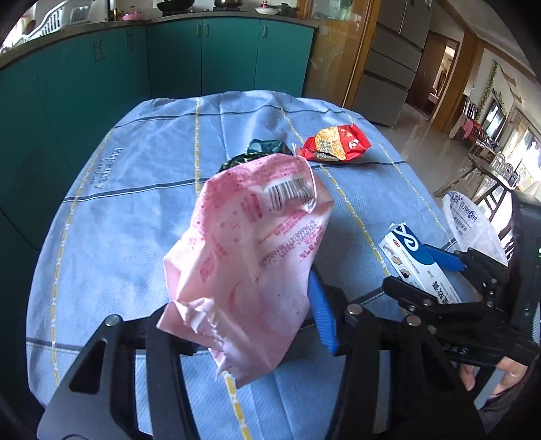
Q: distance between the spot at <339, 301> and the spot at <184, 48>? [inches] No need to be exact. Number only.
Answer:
68
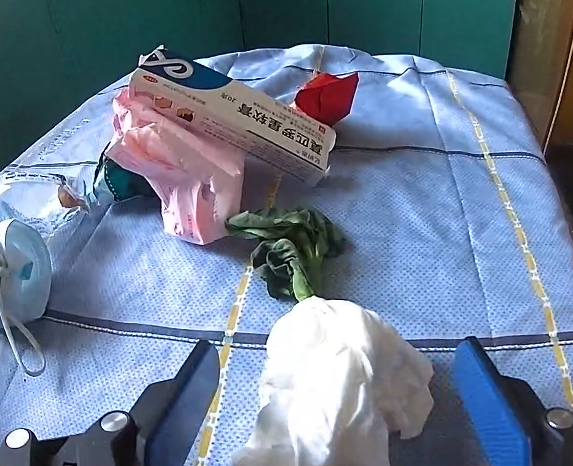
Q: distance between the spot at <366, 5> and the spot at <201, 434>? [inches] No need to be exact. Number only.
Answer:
68
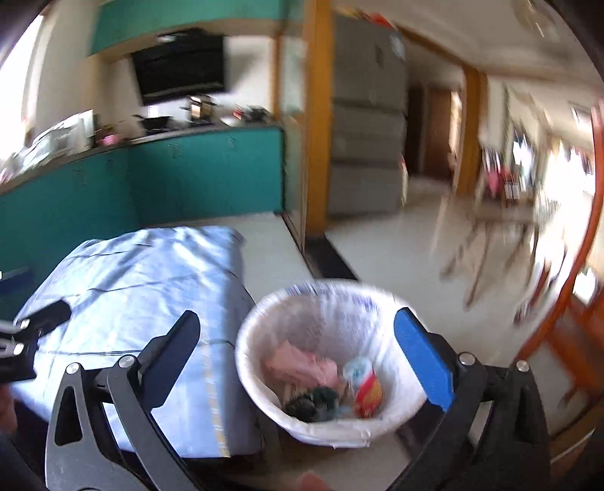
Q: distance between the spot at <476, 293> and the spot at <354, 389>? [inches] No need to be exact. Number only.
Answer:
47
